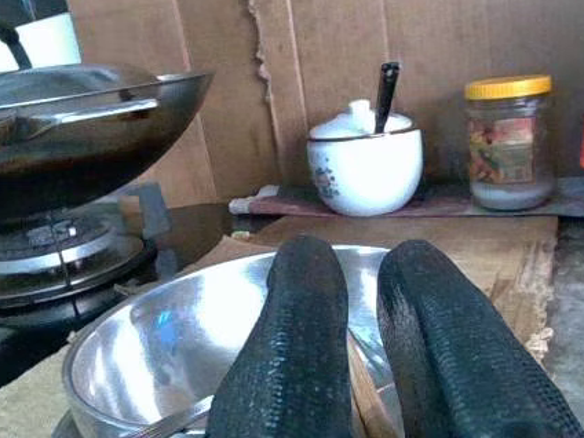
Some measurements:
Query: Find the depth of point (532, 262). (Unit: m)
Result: 0.384 metres
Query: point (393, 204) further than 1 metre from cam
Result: nope
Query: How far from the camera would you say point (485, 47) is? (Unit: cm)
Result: 54.6 centimetres
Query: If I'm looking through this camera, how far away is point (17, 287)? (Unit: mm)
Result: 491 millimetres
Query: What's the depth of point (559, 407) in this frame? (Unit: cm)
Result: 5.9 centimetres
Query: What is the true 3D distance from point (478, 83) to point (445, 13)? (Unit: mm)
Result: 99 millimetres
